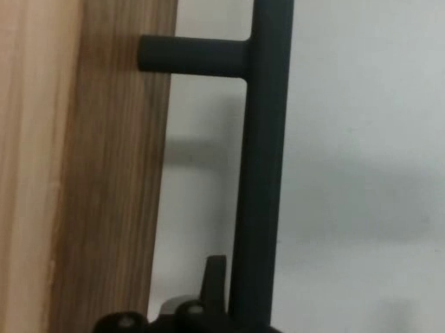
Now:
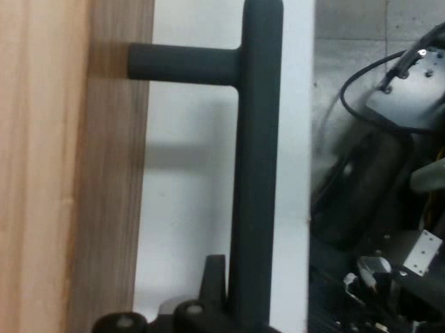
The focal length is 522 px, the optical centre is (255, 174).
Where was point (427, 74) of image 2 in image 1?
out of view
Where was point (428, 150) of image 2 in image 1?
out of view
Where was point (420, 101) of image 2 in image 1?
out of view
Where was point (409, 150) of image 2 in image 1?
out of view
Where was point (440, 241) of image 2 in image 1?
out of view
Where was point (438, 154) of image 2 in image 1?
out of view
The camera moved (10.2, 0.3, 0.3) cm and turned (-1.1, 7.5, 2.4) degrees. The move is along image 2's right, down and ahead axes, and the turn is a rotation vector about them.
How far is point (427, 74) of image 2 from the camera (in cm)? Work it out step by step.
Match in image 1: out of view, so can't triangulate
Depth ≈ 107.9 cm
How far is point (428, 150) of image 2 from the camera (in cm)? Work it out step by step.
Match in image 1: out of view, so can't triangulate
Depth ≈ 104.7 cm
